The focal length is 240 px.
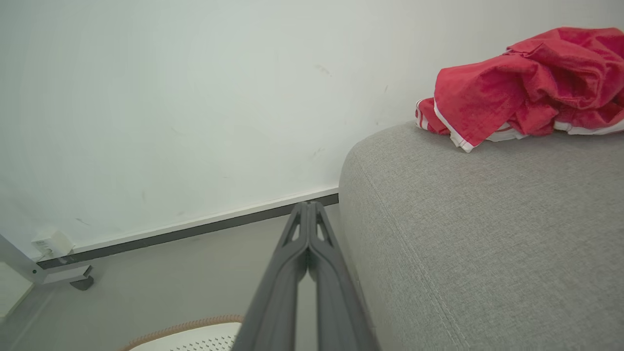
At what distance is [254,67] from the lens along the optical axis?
0.58 m

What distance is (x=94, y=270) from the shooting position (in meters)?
0.82

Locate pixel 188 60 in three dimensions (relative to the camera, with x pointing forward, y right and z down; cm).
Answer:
(56.2, -29.2, -32.1)

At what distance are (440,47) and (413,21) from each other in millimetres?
102

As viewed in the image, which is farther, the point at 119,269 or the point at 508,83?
the point at 119,269

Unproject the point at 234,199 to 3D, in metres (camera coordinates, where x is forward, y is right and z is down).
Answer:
(0.799, -0.256, 0.017)

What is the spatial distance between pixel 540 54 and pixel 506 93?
0.146 feet

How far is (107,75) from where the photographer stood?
0.56 meters

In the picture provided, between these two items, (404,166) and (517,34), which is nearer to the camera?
(404,166)

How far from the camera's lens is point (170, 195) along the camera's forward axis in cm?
76.6

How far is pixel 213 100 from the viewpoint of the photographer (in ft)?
2.03

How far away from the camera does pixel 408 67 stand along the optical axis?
0.61m

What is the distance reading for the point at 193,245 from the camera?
828mm

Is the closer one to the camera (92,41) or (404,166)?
(404,166)

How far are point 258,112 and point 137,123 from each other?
1.077ft

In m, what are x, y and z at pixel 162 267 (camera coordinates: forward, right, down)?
(0.770, -0.487, 0.243)

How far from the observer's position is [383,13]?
1.784 feet

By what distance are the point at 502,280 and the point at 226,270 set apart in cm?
68.0

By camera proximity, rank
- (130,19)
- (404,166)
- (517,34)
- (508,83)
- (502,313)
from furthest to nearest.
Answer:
(517,34) → (130,19) → (404,166) → (508,83) → (502,313)

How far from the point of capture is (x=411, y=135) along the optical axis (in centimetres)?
38.5

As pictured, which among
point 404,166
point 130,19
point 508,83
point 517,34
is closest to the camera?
point 508,83

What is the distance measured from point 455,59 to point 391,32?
0.642ft

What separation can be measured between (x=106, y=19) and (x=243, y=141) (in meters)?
0.40
